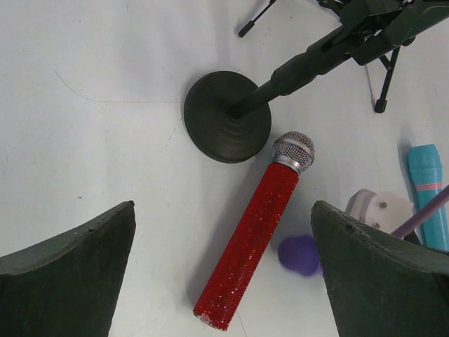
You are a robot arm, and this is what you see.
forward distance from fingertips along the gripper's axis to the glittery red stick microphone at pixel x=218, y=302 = 0.9 cm
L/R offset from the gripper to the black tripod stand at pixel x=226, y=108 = Right 0.3 cm
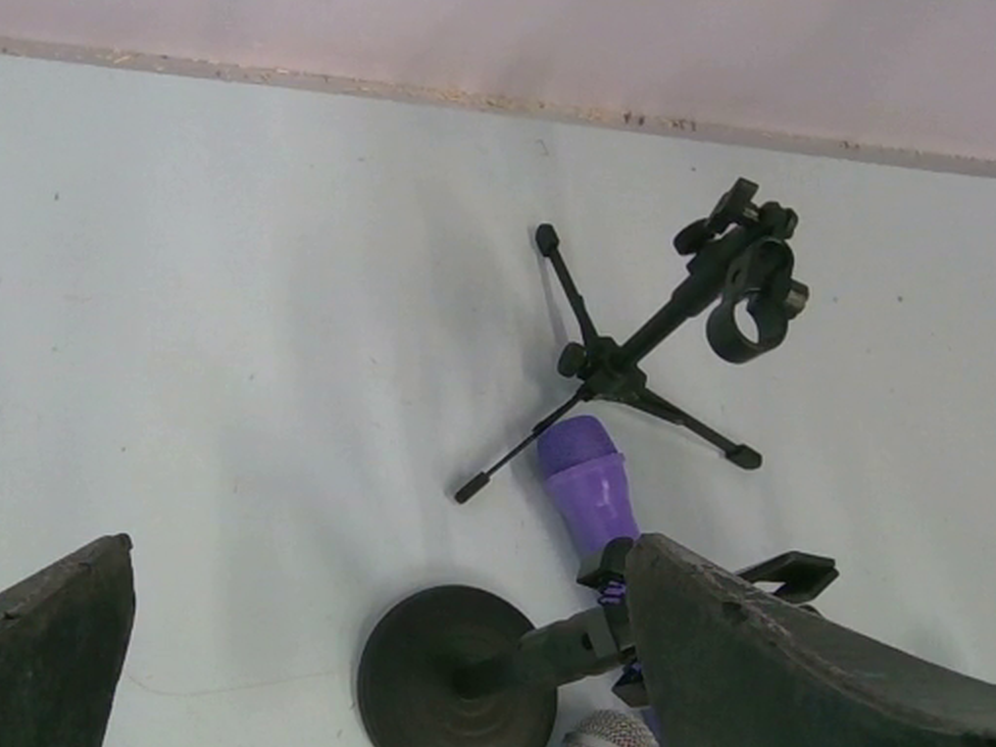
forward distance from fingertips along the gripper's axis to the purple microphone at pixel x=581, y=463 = 22.0 cm
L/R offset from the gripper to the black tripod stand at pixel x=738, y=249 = Right 16.2 cm
